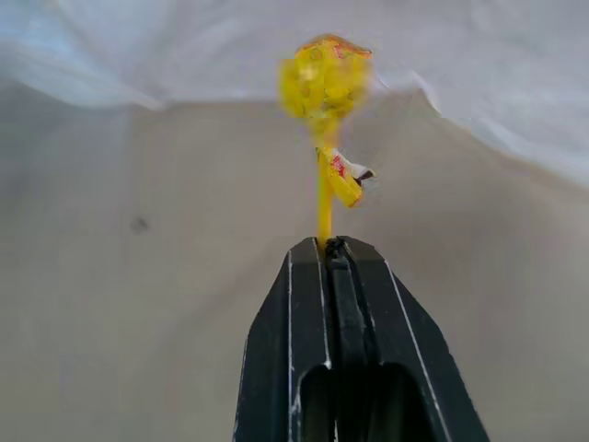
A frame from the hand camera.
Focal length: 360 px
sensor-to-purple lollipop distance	Can't see any purple lollipop.
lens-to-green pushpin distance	Can't see any green pushpin.
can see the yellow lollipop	Yes.
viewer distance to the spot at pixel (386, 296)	0.07 meters.
